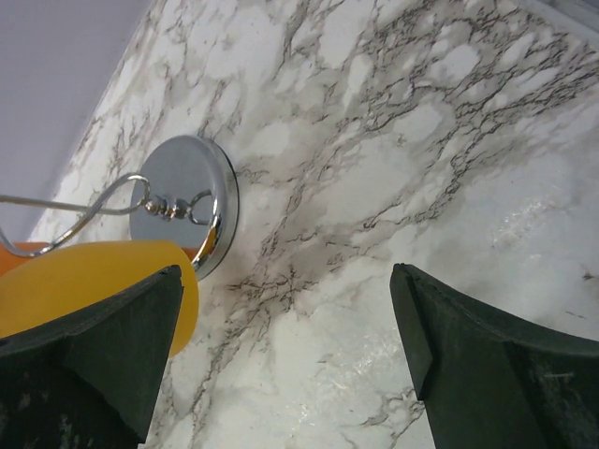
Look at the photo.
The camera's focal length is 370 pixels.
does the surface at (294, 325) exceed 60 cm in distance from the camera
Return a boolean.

false

